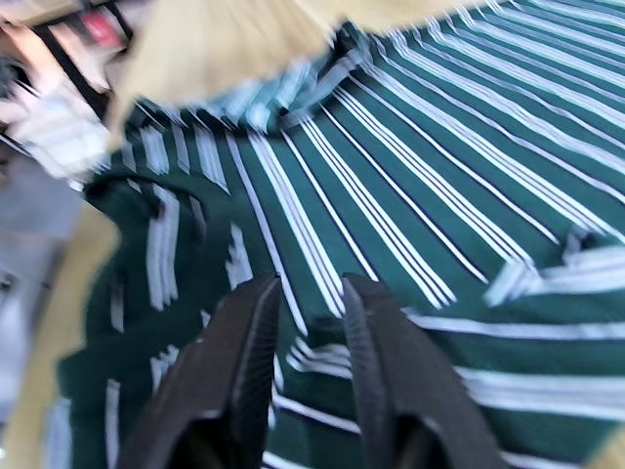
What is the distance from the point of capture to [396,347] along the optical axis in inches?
2.66

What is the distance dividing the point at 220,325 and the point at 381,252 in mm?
85

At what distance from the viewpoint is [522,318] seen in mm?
104

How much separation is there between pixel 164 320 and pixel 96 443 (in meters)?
0.049

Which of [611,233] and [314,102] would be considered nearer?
[611,233]

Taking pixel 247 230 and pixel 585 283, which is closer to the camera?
pixel 585 283

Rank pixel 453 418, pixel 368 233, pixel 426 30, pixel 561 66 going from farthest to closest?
1. pixel 426 30
2. pixel 561 66
3. pixel 368 233
4. pixel 453 418

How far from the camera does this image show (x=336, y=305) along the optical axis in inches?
4.90

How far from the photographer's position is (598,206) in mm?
123

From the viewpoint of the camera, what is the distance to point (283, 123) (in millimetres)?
220

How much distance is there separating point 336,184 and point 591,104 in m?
0.150

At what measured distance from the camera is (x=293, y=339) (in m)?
0.119

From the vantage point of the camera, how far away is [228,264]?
149mm

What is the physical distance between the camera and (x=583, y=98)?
0.168 metres

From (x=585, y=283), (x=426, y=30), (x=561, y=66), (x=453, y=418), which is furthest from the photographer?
(x=426, y=30)

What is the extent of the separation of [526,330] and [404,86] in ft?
0.626

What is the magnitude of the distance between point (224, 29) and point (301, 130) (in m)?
0.307

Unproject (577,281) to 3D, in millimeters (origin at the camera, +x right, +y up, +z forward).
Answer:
(95, -11, 106)

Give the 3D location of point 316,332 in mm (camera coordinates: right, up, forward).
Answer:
(1, -32, 119)

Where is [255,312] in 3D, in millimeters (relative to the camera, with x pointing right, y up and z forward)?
(-15, -15, 75)

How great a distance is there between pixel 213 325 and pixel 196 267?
86 mm

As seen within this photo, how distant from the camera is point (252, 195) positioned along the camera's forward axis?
17.7 cm

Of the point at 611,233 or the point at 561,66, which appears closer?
the point at 611,233
